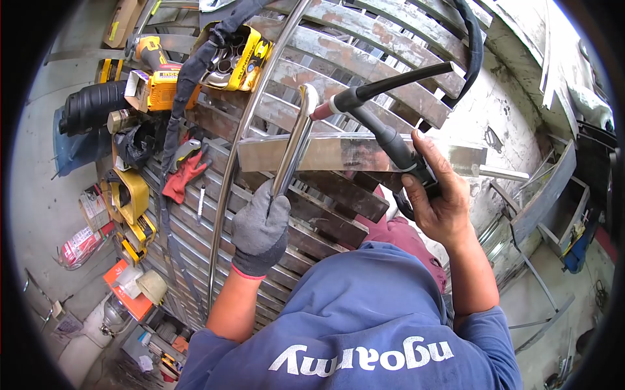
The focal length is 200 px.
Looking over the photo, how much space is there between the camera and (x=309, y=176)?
0.386 m

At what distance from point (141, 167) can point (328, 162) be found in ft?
1.881

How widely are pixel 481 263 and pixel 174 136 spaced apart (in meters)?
0.623

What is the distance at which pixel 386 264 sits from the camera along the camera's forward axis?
1.144 feet

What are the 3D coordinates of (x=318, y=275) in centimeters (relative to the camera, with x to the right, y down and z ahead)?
(0.2, 14.2, 35.4)

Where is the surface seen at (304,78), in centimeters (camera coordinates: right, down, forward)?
(-2.4, -21.4, 30.7)

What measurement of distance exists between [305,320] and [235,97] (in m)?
0.425

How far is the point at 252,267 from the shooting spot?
0.305 m

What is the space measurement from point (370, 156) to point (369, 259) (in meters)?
0.204

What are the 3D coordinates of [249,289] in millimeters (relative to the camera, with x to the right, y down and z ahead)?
(-119, 156, 310)

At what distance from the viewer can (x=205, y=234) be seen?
0.505 meters

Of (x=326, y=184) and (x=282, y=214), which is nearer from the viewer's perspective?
(x=282, y=214)

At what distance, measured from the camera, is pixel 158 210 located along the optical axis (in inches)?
20.42

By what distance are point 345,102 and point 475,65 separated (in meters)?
0.313

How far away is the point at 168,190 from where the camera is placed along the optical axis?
0.432 m

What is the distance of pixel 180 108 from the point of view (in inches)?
11.04

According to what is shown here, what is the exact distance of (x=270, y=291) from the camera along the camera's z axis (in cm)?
56.1

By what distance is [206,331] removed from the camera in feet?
0.908

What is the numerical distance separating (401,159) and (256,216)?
21.4cm

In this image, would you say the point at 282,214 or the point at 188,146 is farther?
the point at 188,146
